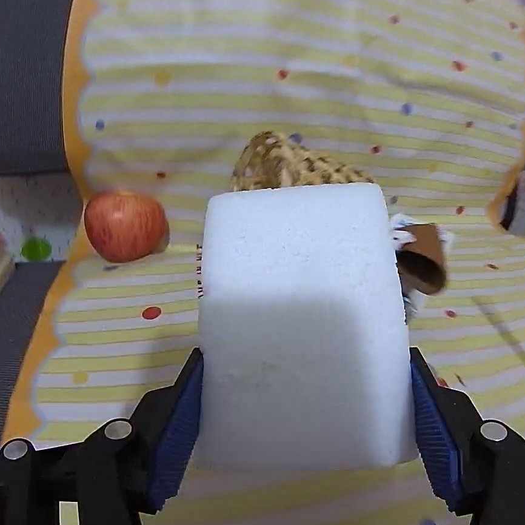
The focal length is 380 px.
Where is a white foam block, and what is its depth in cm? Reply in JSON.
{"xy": [302, 313], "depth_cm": 11.1}
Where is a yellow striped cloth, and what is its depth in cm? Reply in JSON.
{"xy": [208, 34], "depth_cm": 28.0}
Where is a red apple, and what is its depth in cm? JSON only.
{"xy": [127, 228], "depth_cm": 30.2}
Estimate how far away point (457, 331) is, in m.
0.275
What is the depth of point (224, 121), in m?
0.319
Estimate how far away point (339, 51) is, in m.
0.323
